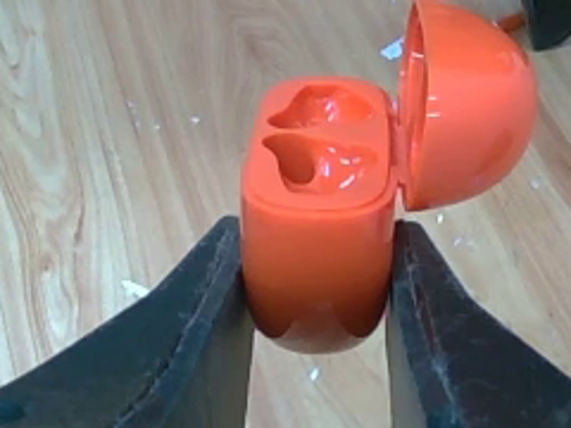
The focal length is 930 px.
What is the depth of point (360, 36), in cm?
38.4
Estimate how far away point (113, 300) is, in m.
0.310
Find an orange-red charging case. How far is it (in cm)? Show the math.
Location: (334, 150)
Edges: (247, 297), (484, 20)
Apparent size = √((484 - 247)² + (297 - 20)²) = 365 px
Real size ≈ 4.8 cm
Distance = focal length × real size / apparent size = 930 × 4.8 / 365 = 12.2 cm
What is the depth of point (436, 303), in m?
0.108
